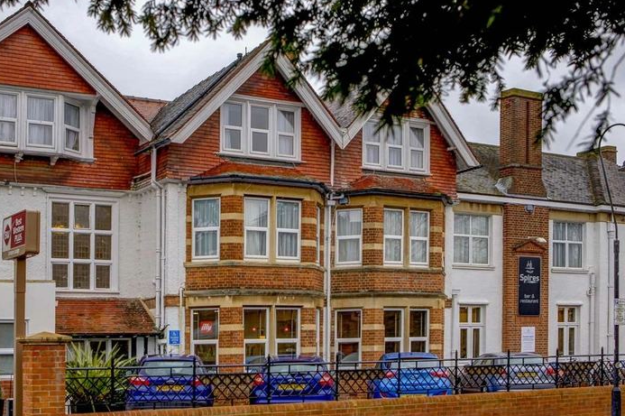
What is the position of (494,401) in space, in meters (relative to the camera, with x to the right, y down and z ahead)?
(3.62, 3.84, 19.89)

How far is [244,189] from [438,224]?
679 centimetres

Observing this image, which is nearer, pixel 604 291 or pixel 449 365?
pixel 449 365

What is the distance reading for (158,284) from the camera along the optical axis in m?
24.9

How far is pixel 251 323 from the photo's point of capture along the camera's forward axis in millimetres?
25550

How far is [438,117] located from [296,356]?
9806 millimetres

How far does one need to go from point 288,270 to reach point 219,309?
2.15 metres

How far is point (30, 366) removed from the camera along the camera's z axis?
14676 mm

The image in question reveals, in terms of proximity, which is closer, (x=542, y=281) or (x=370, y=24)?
(x=370, y=24)

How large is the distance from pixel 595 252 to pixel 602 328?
264 centimetres

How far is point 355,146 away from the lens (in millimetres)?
28602

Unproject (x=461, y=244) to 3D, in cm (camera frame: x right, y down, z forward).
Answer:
(472, 118, 3175)

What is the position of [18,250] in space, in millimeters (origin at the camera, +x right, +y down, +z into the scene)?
(-4630, 668, 15391)

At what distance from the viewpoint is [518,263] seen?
107ft

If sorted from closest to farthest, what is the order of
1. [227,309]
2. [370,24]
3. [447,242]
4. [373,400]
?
[370,24], [373,400], [227,309], [447,242]

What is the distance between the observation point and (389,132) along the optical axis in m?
5.84

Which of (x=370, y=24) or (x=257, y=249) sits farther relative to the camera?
(x=257, y=249)

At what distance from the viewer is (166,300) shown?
81.5 feet

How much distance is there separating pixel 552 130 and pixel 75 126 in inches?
811

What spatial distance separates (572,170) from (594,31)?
1249 inches

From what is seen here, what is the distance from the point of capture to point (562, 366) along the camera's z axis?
73.4 ft

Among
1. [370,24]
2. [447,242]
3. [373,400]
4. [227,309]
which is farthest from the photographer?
[447,242]

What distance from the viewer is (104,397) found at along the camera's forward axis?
1612 centimetres
